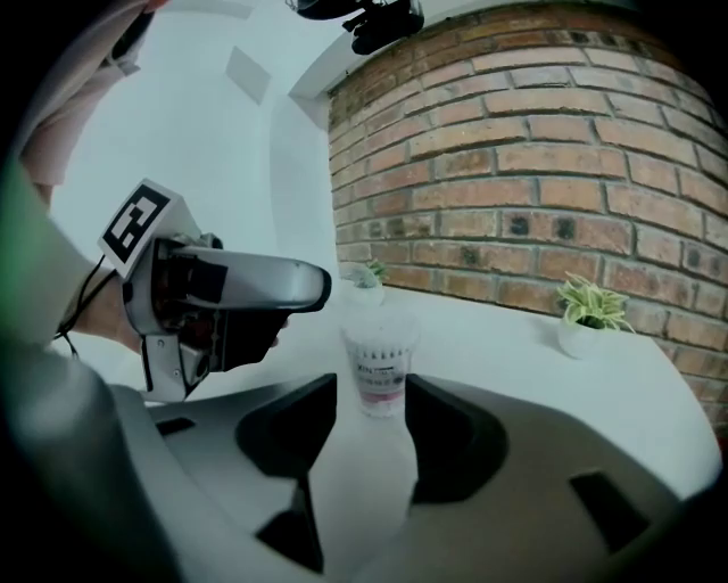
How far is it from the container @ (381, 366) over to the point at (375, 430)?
roughly 6.4 centimetres
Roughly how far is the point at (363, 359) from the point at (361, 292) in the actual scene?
roughly 20.2 centimetres
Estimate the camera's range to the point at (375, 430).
roughly 11.1 centimetres
